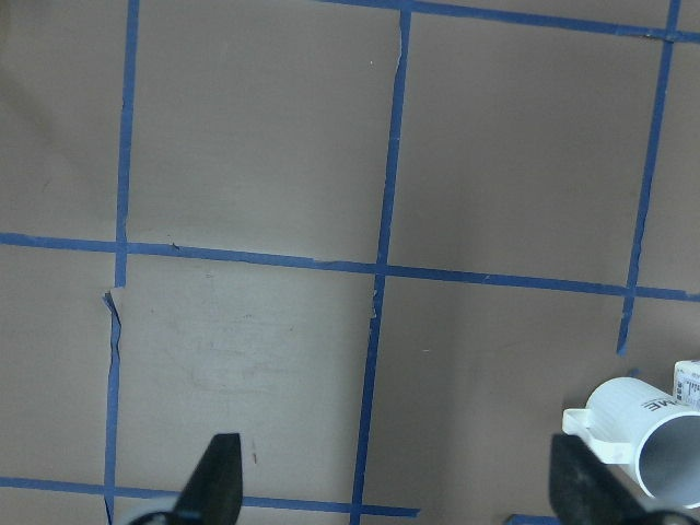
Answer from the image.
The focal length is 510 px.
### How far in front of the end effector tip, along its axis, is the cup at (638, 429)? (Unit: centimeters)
Something like 23.8 cm.

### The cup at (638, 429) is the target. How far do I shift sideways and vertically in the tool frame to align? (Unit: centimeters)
Move 21.5 cm to the right and 10.2 cm down.

